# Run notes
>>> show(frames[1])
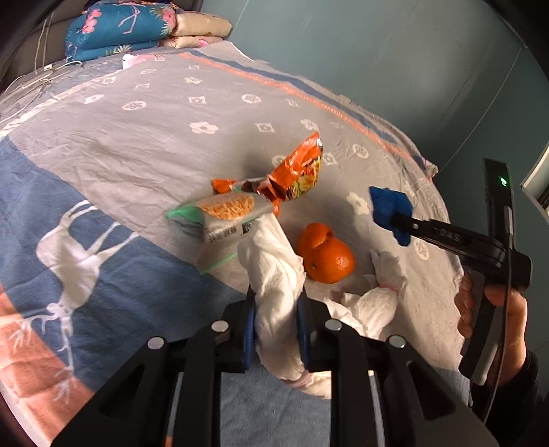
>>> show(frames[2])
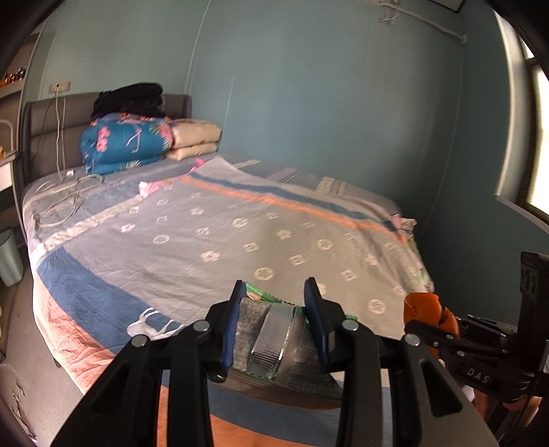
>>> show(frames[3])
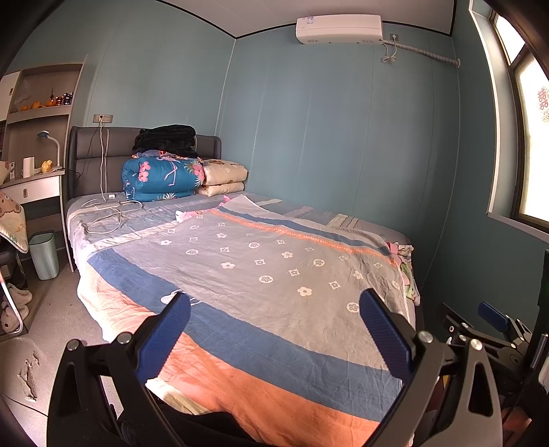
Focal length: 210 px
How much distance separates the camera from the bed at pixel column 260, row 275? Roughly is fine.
70 centimetres.

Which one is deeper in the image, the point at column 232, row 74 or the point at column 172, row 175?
The point at column 232, row 74.

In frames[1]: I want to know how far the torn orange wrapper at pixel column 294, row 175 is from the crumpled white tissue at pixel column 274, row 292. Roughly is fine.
16 centimetres.

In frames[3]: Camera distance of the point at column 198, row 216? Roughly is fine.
108 centimetres.

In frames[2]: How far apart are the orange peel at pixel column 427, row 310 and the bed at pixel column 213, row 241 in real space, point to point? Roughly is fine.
54 centimetres.

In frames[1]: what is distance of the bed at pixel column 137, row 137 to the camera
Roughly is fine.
23 centimetres.

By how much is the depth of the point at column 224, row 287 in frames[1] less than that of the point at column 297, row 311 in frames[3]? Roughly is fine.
37 centimetres.

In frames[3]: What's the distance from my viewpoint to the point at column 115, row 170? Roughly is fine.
142 centimetres.

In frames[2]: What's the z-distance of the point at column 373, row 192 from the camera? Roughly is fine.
155 centimetres.

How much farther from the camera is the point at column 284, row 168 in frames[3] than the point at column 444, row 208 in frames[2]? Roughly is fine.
93 centimetres.

